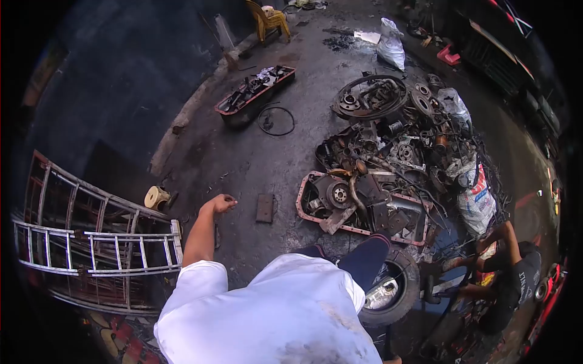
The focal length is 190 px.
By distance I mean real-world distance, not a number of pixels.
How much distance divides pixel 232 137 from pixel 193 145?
608 millimetres

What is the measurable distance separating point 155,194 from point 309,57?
109.54 inches

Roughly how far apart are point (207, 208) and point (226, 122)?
1647mm

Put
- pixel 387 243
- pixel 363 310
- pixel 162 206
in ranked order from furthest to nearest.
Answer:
pixel 162 206 → pixel 363 310 → pixel 387 243

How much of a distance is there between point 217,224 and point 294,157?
1.00 meters

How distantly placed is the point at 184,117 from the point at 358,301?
2.82m

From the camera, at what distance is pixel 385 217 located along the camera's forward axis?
47.81 inches

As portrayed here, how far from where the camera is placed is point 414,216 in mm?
1302

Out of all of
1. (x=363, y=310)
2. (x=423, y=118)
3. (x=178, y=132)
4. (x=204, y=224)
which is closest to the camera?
(x=204, y=224)

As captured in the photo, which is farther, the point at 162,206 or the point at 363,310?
the point at 162,206

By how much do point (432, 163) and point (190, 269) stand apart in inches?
75.81

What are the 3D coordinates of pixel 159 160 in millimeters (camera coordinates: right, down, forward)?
(-1870, -362, 2057)

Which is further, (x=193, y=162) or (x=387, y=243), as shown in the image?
(x=193, y=162)

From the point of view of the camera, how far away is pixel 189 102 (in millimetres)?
2263

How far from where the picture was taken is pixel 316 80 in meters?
2.09

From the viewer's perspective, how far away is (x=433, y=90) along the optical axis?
177.8 cm

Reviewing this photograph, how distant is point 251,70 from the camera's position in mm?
2361

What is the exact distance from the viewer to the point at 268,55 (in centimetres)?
236.7

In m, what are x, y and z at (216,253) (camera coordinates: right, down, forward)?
(-0.739, 0.635, 1.576)

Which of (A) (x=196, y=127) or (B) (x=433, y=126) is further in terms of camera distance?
(A) (x=196, y=127)

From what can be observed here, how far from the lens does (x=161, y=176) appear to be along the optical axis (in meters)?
2.03

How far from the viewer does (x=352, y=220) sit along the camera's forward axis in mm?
1339

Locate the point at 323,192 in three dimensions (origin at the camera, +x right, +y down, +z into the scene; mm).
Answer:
(196, 44, 1286)
